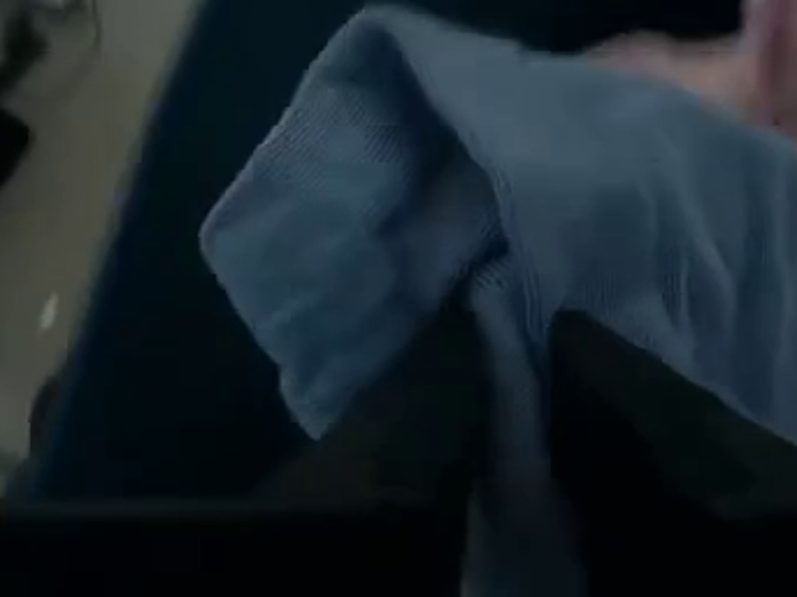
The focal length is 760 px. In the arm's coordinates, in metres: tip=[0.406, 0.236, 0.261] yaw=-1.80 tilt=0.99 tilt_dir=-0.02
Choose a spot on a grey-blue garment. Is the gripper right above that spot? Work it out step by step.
Grey-blue garment: at (389, 198)
Going straight down, the gripper lands at: (514, 349)
Gap right in the picture ~ -0.013 m
Gap up in the picture ~ 0.015 m
Picture right, in the arm's axes = (cos(yaw), sin(yaw)) = (cos(-1.80), sin(-1.80)) = (-0.227, -0.974)
Picture up, in the arm's axes = (-sin(yaw), cos(yaw)) = (0.974, -0.227)
Move = gap right * picture right + gap up * picture up = -0.013 * (-0.227, -0.974) + 0.015 * (0.974, -0.227) = (0.018, 0.009) m
New position = tip + move = (0.406, 0.236) + (0.018, 0.009) = (0.424, 0.245) m
Distance to move = sqrt(0.018**2 + 0.009**2) = 0.02012 m
Lined up (within 0.02 m)? 0.02012 >= 0.02, so no
